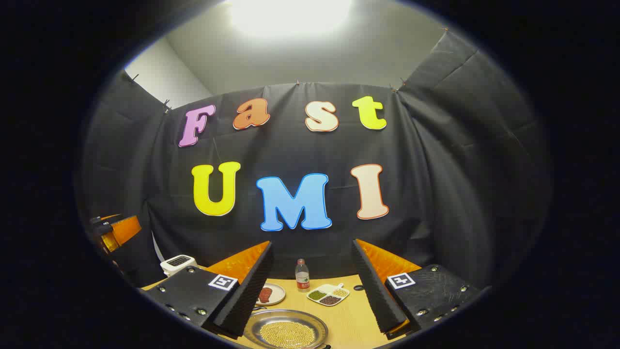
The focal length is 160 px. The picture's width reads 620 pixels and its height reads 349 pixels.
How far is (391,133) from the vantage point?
780 millimetres

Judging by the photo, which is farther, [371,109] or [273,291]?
[371,109]

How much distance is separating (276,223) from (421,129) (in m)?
0.992

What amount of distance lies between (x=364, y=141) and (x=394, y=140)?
7.53 inches

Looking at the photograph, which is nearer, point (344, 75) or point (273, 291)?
point (273, 291)

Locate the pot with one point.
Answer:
(286, 331)

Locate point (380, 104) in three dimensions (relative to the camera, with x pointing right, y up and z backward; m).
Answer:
(0.448, 0.536, -0.821)

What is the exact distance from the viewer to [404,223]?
0.685m

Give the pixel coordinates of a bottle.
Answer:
(302, 275)

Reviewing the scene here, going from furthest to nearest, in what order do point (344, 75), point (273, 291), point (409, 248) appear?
point (344, 75)
point (409, 248)
point (273, 291)

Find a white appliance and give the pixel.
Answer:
(178, 262)

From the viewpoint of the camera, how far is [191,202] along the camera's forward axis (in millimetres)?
676

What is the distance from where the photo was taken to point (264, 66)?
1.635m

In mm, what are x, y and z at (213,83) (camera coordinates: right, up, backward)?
(-1664, 1833, -1758)

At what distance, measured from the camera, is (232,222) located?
0.689 meters

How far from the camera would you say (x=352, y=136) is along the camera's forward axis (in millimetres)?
773

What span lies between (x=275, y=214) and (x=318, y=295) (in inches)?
19.02

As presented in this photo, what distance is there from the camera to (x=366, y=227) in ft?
2.284

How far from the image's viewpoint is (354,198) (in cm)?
71.9

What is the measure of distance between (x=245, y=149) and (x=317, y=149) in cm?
37.1
